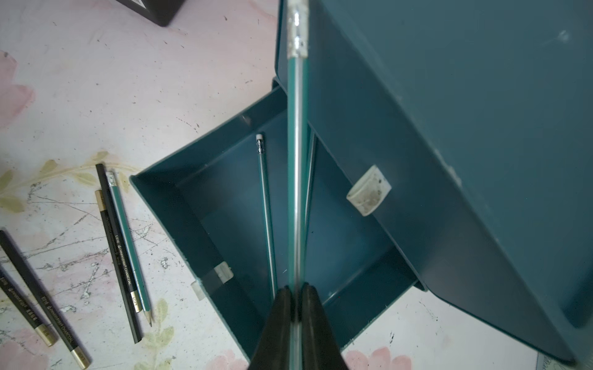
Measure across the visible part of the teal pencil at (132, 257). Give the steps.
Physical span ≈ 18.3 cm
Opposite edges: (109, 171), (151, 324)
Span in the image = sqrt((151 - 109)^2 + (324 - 171)^2) = 159 px
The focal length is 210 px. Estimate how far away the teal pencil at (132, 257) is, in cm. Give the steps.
Depth = focal length * physical span / span in the image = 210 * 18.3 / 159 = 24.2 cm
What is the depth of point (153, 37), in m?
0.294
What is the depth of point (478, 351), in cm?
31.3
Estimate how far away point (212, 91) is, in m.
0.298
